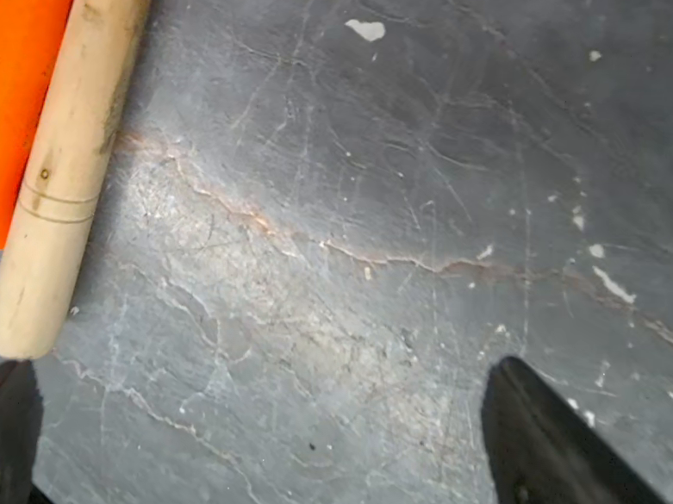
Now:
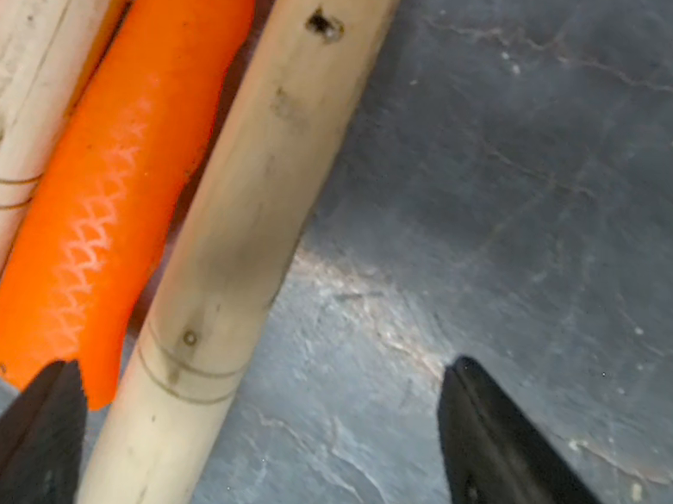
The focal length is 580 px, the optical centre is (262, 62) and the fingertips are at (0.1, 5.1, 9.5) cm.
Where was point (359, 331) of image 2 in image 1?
[176, 185]
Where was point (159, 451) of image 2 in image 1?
[31, 259]
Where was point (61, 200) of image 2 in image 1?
out of view
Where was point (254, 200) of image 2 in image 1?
[76, 75]
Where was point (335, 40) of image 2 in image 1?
out of view
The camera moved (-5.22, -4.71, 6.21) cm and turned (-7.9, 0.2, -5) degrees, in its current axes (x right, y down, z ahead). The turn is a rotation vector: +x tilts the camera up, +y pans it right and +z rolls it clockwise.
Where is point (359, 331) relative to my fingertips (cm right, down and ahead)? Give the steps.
Match in image 1: (176, 185)
Lens distortion: small
With the camera's turn undone = (176, 185) rotated by (7.9, -0.2, 5) degrees = (169, 96)
Parallax in y = 96 − 331 = -235 px
Pixels from centre = 96 − 62 = 34 px
Depth = (focal length × move down − pixels from centre × move ahead) ÷ parallax = (580 × (-4.71) − 34 × 6.21) ÷ (-235) = (-2731.8 − 211.14) ÷ (-235) = -2942.94 ÷ (-235) = 12.5 cm
Right of the camera ≈ 2.1 cm
Down from the camera ≈ 5.4 cm
From the fingertips = (right, down, depth) − fingertips = (2.1, 5.4, 12.5) − (0.1, 5.1, 9.5) = (2.0, 0.3, 3.0) cm
If I closed now, would that point be between the fingertips? no
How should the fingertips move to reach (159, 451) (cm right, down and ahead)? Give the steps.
Match in image 1: (31, 259)
Lens distortion: small
With the camera's turn undone = (31, 259) rotated by (7.9, -0.2, 5) degrees = (24, 154)
Parallax in y = 154 − 451 = -297 px
Pixels from centre = 154 − 62 = 92 px
Depth = (focal length × move down − pixels from centre × move ahead) ÷ parallax = (580 × (-4.71) − 92 × 6.21) ÷ (-297) = (-2731.8 − 571.32) ÷ (-297) = -3303.12 ÷ (-297) = 11.1 cm
Right of the camera ≈ -2.0 cm
Down from the camera ≈ 7.0 cm
From the fingertips = (right, down, depth) − fingertips = (-2.0, 7.0, 11.1) − (0.1, 5.1, 9.5) = (-2.1, 1.9, 1.6) cm
If I closed now, would that point be between the fingertips? no
